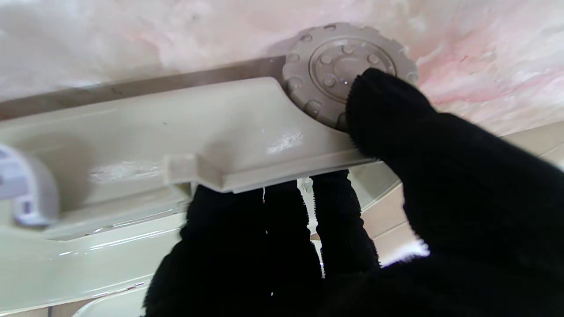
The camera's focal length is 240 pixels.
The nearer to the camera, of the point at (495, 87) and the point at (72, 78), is the point at (72, 78).
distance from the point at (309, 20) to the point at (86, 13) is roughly 3.3 in
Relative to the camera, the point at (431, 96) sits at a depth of 7.7 in.
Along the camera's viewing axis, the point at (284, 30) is 4.2 in out.
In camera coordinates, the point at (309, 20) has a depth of 4.2 in.
